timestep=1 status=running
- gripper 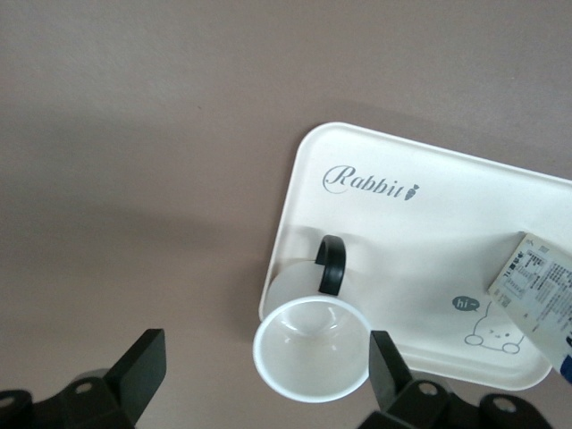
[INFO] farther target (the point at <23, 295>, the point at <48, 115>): point at <23, 295>
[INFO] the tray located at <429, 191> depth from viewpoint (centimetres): 32
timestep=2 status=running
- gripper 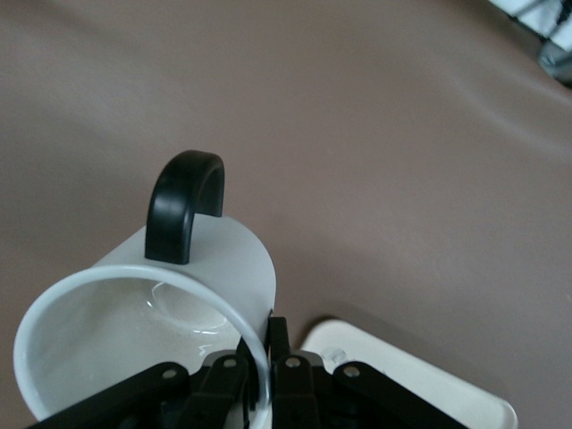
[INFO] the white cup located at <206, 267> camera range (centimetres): 13
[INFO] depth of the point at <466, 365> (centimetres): 45
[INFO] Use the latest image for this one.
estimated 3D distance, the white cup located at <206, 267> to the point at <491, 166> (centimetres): 42
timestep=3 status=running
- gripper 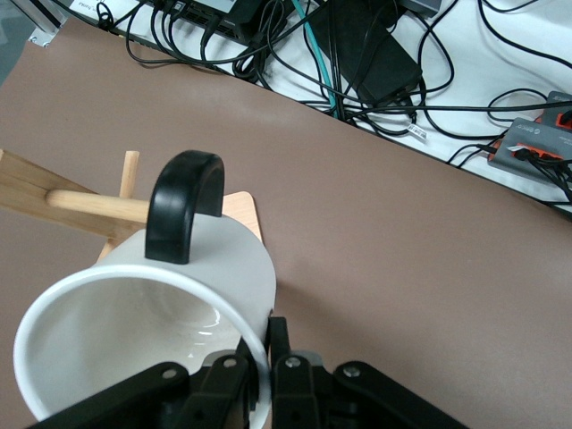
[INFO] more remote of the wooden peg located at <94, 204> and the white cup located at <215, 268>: wooden peg
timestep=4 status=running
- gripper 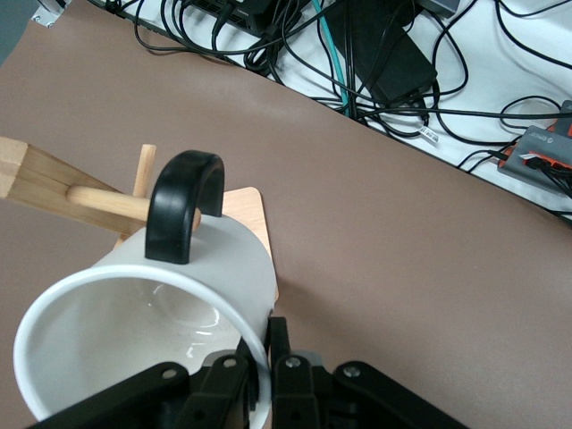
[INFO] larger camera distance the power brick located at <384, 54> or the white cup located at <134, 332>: power brick
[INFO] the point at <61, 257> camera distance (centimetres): 48
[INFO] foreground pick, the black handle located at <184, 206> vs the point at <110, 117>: black handle located at <184, 206>
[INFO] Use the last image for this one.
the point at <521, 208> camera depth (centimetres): 46
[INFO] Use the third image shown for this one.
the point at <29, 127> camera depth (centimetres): 56
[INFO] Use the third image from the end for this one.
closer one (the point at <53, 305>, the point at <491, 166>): point at <53, 305>
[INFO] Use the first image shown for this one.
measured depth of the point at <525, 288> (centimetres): 30
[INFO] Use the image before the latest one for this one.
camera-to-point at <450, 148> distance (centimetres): 50
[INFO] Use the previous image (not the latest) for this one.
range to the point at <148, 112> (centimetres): 54
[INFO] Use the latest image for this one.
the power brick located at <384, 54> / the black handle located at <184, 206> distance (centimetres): 48
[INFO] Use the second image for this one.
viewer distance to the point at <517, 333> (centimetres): 45
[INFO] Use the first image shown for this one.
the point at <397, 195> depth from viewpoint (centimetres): 32
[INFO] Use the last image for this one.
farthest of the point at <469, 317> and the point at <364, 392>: point at <469, 317>
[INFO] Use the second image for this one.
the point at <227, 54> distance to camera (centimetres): 38
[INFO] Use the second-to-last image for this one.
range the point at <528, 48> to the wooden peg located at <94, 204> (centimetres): 63
